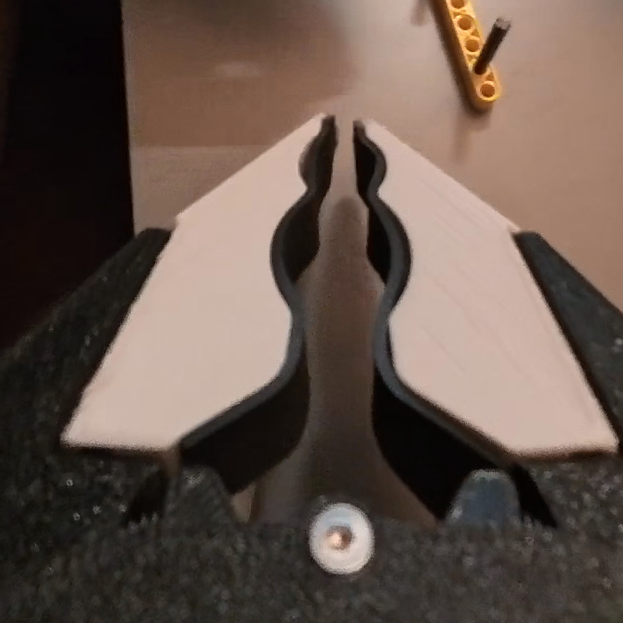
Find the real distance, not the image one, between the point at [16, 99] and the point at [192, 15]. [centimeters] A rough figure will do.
I'd say 6 cm.
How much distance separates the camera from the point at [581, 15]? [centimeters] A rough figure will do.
About 17 cm from the camera.
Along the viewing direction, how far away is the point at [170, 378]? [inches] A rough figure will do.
About 3 in from the camera.
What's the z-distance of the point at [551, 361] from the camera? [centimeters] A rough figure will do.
Estimated at 8 cm.
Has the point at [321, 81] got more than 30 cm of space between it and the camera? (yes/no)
no
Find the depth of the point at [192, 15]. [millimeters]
Its depth is about 168 mm.
